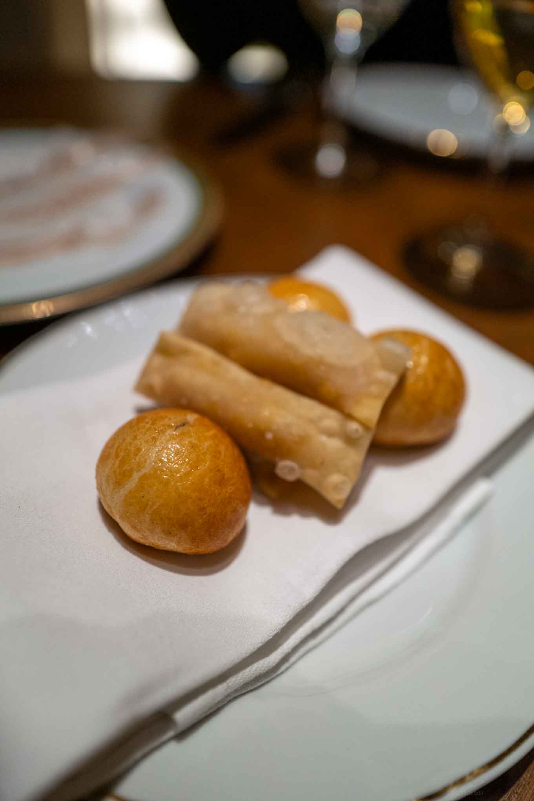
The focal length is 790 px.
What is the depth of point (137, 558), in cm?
22.7
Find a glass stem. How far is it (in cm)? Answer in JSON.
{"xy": [334, 112], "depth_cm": 58.0}
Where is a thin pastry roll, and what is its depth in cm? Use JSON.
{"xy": [259, 415], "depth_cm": 25.1}
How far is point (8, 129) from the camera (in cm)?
49.8
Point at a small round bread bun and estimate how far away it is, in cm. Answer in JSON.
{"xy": [174, 481], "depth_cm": 22.6}
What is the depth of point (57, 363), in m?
0.292
